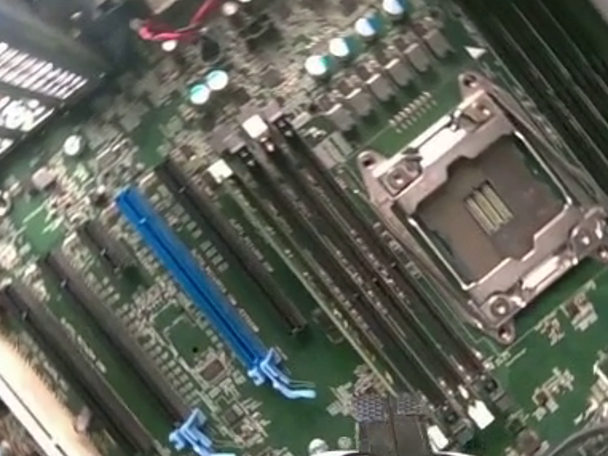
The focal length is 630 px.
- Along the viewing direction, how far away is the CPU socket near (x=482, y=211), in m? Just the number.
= 0.267
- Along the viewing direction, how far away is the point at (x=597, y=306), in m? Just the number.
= 0.268
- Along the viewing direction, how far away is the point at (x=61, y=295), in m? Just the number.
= 0.276
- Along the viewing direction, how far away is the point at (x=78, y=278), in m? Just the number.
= 0.272
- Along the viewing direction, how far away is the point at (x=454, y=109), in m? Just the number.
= 0.264
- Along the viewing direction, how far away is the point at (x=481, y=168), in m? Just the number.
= 0.263
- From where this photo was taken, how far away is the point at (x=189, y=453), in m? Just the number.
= 0.279
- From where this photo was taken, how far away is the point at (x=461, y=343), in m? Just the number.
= 0.265
